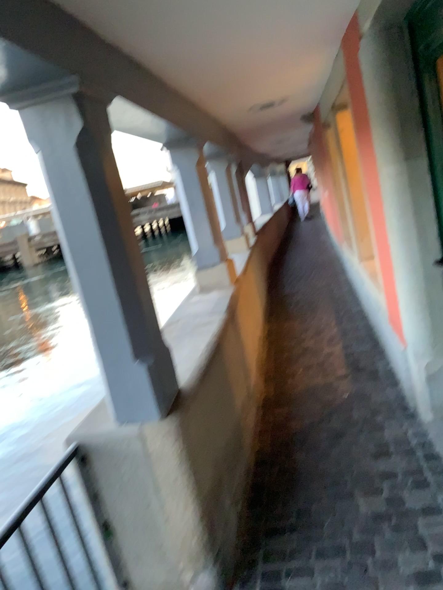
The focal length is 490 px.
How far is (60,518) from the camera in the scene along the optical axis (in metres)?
1.54

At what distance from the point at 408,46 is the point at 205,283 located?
2.01 metres

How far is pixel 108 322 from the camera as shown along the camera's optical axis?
66.9 inches

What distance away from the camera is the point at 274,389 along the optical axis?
11.1ft

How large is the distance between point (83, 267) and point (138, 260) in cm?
19

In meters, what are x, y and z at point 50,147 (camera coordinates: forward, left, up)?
(1.57, 0.54, 0.45)

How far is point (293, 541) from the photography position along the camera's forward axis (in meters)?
2.00

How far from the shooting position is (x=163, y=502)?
5.91ft

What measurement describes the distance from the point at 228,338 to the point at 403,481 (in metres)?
1.04

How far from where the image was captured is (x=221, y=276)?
368 centimetres

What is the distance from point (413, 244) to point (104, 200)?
5.28 ft

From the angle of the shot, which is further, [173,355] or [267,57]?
[267,57]

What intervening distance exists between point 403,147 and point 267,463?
5.61ft

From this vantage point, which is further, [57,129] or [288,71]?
[288,71]

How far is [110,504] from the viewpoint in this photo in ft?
6.00

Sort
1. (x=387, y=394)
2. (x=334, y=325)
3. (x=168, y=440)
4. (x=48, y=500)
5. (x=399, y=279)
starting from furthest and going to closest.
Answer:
(x=334, y=325) > (x=387, y=394) > (x=399, y=279) > (x=168, y=440) > (x=48, y=500)

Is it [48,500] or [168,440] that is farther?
[168,440]

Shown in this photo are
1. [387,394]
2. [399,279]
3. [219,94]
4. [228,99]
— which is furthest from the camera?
[228,99]

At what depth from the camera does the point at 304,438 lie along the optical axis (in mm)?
2709

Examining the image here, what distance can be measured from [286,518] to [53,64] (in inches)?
76.5

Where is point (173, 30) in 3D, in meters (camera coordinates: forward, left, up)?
(2.03, 0.19, 1.06)

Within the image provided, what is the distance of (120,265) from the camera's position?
1.64 m

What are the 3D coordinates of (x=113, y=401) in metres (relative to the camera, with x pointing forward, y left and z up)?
(1.79, 0.39, -0.41)
